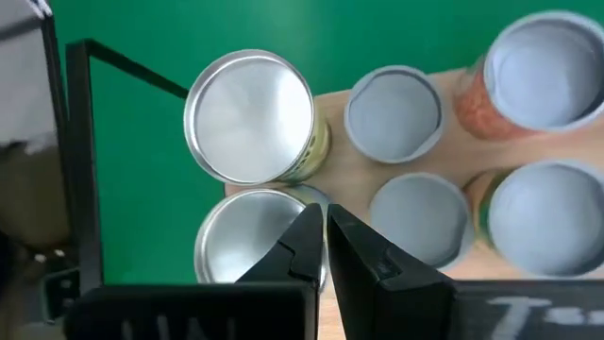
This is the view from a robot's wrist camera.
Tell me the distance from the camera to pixel [378, 161].
=> 7.8 inches
In three-dimensional space, how far apart are pixel [275, 240] and pixel [395, 268]?
=> 3.7 inches
Pixel [395, 268] nearer to the lens than pixel [275, 240]?
=> yes
Report the depth value at pixel [256, 141].
=> 6.0 inches
Which object, pixel [154, 164] or pixel [243, 233], has more distance to the camera?
=> pixel [154, 164]
